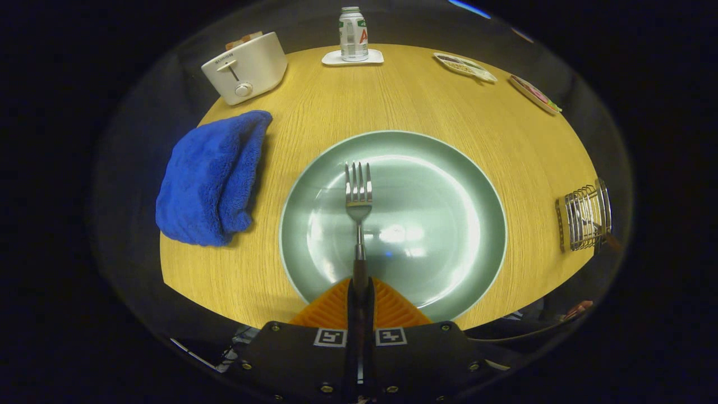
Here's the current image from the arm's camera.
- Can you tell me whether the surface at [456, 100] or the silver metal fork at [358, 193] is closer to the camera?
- the silver metal fork at [358, 193]
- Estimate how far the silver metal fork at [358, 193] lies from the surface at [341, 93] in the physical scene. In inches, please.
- about 8.3 inches
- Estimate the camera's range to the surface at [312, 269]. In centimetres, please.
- about 14.8 centimetres
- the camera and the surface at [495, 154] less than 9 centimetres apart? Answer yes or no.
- no
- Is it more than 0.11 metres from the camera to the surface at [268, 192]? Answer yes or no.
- yes
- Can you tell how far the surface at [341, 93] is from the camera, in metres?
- about 0.241 metres
